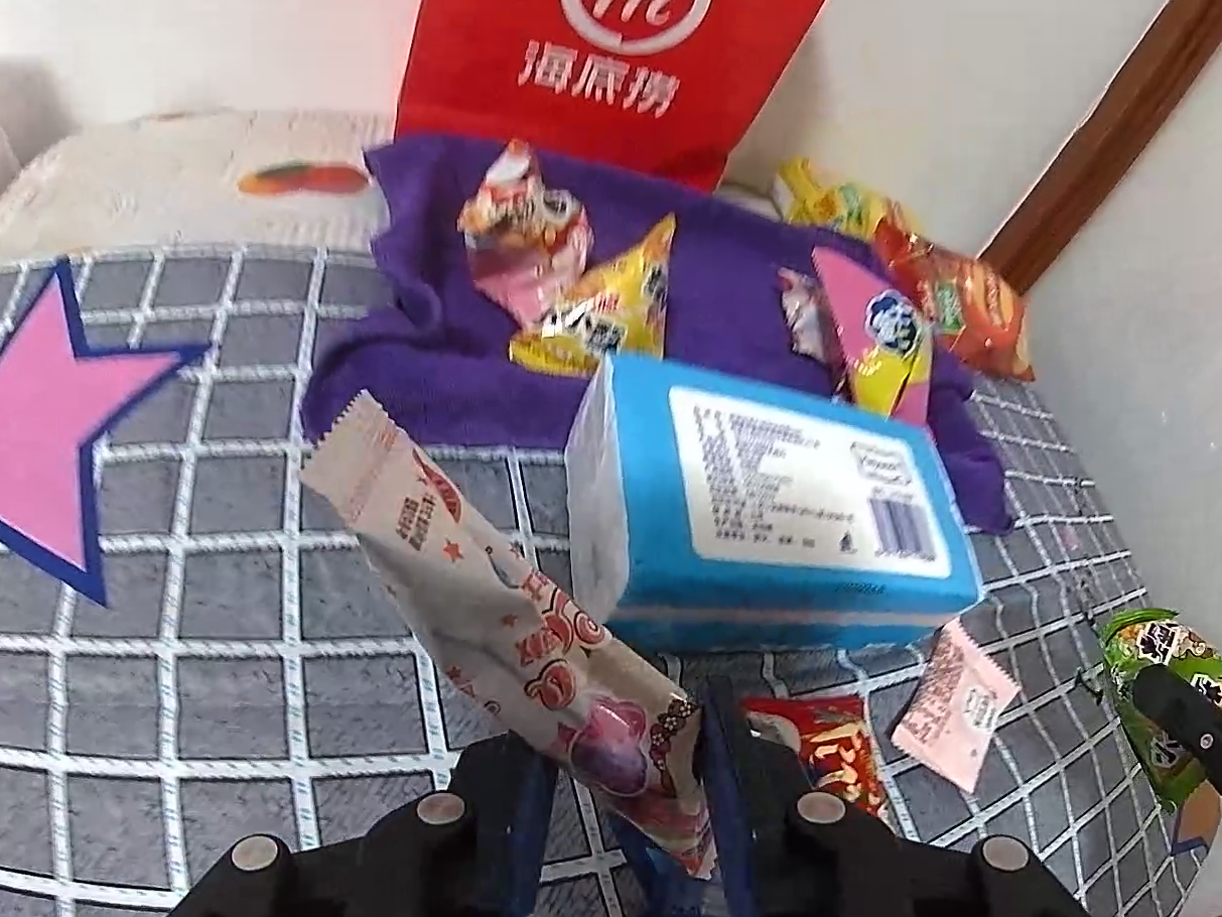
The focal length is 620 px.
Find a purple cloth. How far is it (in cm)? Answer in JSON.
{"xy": [433, 354], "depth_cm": 20.0}
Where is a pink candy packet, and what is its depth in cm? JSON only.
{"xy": [489, 618], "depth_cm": 8.5}
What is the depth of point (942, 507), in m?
0.230
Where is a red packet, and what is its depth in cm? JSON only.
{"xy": [830, 732], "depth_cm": 19.8}
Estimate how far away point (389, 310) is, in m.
0.198
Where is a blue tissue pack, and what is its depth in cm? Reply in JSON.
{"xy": [735, 513], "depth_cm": 18.5}
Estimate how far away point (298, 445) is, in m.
0.203
